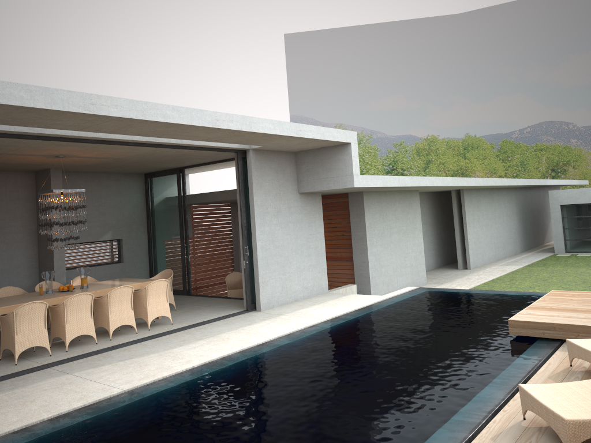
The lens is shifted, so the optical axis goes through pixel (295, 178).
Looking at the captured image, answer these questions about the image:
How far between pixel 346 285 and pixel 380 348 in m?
5.94

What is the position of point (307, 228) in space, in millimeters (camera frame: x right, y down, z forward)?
(268, 1119, 11545)

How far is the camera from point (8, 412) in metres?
5.45

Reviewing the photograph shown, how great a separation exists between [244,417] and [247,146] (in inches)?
243

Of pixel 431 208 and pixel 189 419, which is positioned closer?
pixel 189 419

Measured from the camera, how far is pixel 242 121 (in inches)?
319

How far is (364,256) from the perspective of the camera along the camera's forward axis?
13.5 m

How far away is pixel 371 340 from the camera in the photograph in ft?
24.3

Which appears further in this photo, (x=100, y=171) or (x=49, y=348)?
(x=100, y=171)

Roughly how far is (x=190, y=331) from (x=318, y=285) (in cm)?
370

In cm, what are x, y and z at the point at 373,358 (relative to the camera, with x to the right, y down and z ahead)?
(100, 229, 650)

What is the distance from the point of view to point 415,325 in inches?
319

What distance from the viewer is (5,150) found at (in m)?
8.45

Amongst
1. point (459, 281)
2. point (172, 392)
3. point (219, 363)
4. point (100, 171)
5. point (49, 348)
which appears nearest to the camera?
point (172, 392)

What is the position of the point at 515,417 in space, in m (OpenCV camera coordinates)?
(1.91, 2.09, 4.45)

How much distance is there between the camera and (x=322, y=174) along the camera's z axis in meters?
11.0

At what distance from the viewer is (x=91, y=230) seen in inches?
498

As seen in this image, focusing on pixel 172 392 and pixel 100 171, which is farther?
pixel 100 171

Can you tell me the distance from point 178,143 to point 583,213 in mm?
19435

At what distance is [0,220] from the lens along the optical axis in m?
11.1

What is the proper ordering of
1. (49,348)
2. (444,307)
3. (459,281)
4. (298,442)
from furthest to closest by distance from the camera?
(459,281) → (444,307) → (49,348) → (298,442)

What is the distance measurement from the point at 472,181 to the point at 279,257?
7.78 m

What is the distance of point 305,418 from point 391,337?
9.86ft
